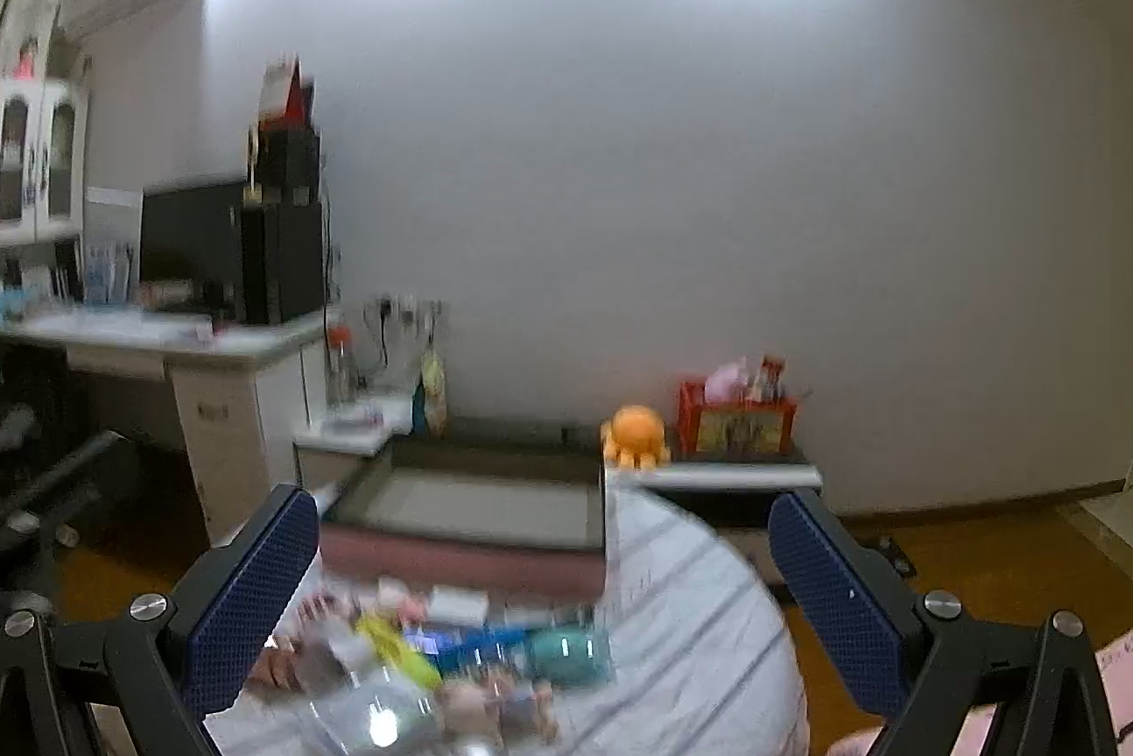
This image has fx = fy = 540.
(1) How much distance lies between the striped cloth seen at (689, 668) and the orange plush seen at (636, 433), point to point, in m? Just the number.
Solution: 1.031
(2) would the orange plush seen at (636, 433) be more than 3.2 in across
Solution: yes
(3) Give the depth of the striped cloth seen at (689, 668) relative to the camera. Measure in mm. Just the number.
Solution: 361
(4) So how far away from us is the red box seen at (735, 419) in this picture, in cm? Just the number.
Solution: 143.2
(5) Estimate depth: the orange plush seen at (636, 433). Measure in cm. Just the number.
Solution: 138.4
